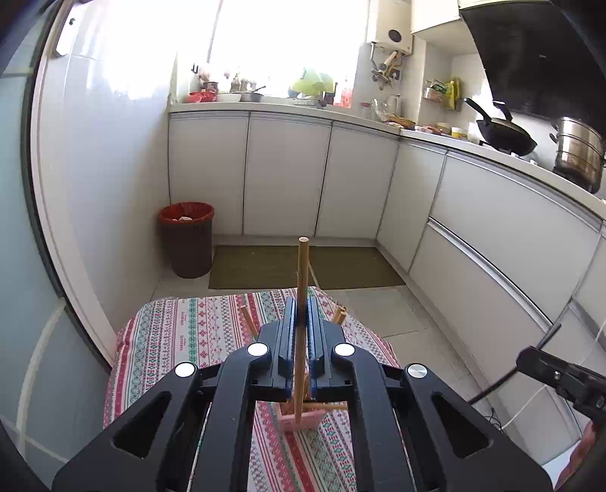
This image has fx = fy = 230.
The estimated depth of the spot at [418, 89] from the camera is 121 centimeters.
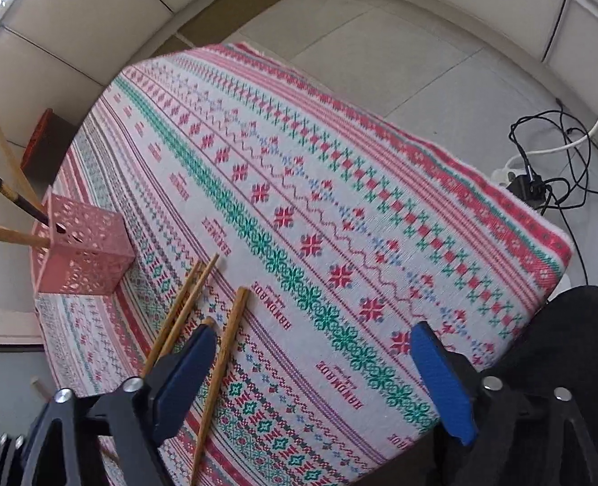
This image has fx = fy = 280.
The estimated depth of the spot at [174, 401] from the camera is 7 centimeters.
